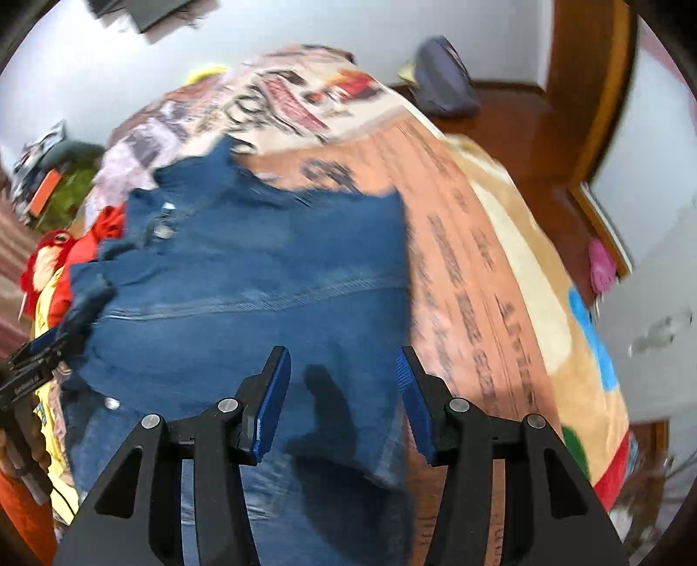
In camera coordinates, pixel (197, 144) has a depth of 0.349 m.
The distance from the camera to pixel (201, 311) is 0.211 m.
Between pixel (506, 405) and pixel (375, 114), the lens is nearest to pixel (506, 405).
Along the camera's viewing axis, pixel (140, 167) is 0.474 m out.
From the look of it, pixel (492, 265) is 0.185 m from the camera.
Measured from the camera, pixel (539, 200) is 0.803 m away.
